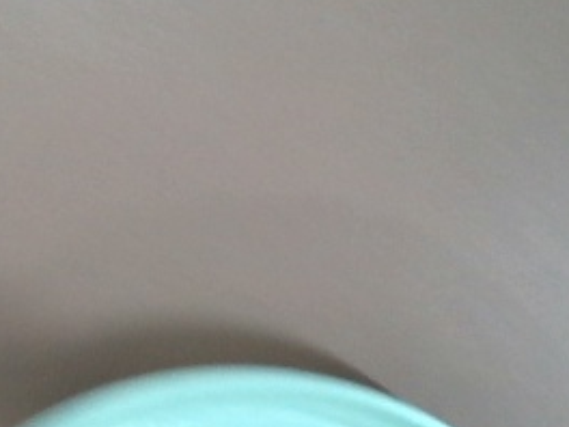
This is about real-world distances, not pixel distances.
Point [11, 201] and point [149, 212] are 0.037 m apart.
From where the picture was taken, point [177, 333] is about 0.226 m away.
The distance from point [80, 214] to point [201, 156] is 0.036 m.
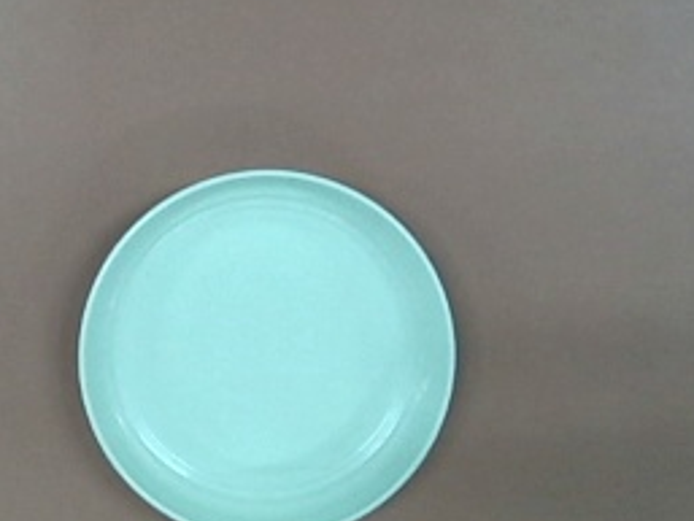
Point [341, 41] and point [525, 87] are 0.104 m apart.
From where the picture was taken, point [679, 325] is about 0.609 m away.
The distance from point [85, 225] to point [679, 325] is 0.333 m.
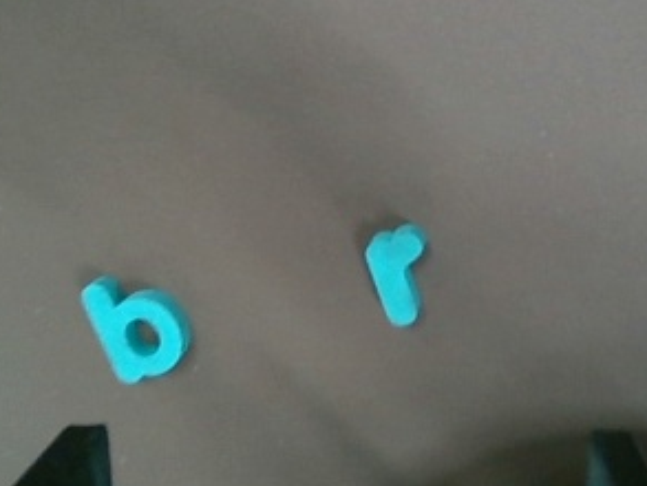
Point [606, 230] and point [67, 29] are 0.162 m apart.
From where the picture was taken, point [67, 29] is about 0.246 m away.
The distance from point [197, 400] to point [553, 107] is 0.138 m.
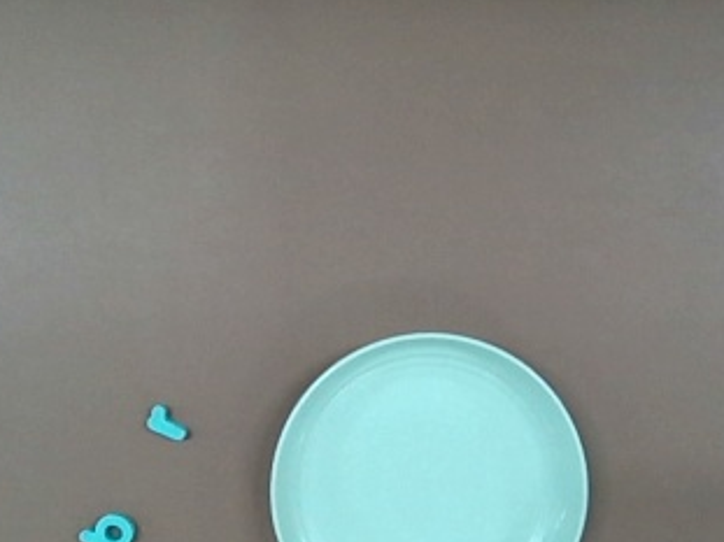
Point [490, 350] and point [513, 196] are 0.103 m apart.
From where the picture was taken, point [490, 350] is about 0.560 m away.
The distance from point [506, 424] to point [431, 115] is 0.206 m.
